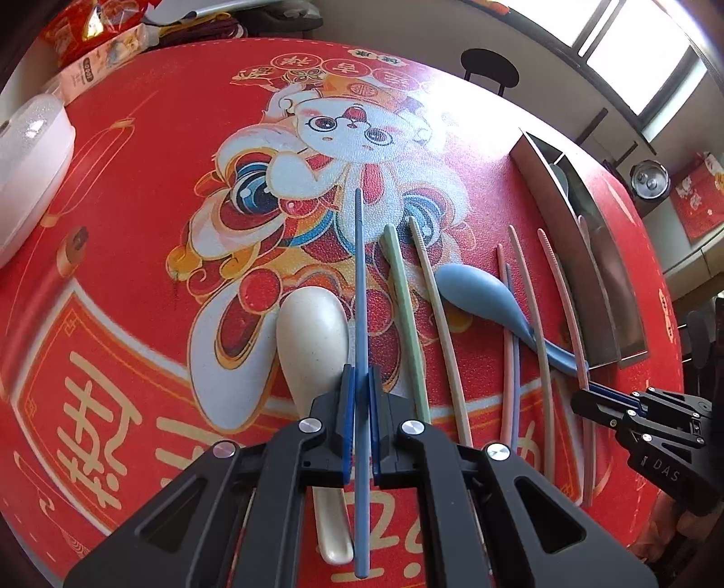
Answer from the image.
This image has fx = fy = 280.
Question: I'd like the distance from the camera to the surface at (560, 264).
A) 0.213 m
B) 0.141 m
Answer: A

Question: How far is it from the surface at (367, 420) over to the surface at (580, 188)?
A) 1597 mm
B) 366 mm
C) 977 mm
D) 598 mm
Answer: B

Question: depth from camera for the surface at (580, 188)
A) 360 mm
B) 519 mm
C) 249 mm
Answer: C

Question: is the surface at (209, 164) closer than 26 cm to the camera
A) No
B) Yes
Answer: B

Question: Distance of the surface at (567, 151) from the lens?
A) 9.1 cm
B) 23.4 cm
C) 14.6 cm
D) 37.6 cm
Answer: D

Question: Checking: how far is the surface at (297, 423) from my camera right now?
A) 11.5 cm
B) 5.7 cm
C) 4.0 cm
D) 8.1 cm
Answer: D

